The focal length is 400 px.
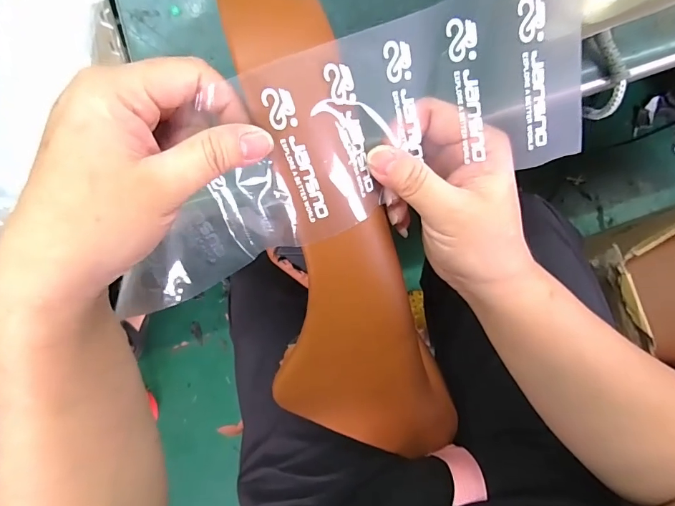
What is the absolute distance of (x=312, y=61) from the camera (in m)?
0.183

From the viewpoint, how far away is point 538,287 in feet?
0.790

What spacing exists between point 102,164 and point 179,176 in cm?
3.0

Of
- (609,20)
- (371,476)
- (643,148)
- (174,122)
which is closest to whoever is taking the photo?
(174,122)

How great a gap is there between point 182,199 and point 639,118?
1250mm

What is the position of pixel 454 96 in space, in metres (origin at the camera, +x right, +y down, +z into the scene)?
(0.059, -0.080, 0.207)

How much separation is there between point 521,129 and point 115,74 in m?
0.189

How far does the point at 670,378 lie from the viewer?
0.846 feet

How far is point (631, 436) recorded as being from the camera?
252mm

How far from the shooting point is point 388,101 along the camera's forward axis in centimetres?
20.7

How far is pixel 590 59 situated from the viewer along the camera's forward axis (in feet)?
1.190

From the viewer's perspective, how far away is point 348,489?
1.246 feet

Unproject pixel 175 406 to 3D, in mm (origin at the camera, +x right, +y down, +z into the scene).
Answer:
(-451, 426, 1082)

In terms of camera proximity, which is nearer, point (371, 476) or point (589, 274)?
point (371, 476)

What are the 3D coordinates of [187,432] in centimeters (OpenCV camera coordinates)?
(-41.4, 49.0, 106.8)

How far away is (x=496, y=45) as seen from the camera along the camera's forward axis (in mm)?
196

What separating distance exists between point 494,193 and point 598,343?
0.381ft

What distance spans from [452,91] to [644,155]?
1056 millimetres

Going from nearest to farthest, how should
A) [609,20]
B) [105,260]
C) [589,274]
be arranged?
[105,260], [609,20], [589,274]

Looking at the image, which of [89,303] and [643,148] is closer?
[89,303]

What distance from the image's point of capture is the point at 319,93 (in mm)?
189

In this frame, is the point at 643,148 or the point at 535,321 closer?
the point at 535,321

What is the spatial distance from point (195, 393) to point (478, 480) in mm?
939
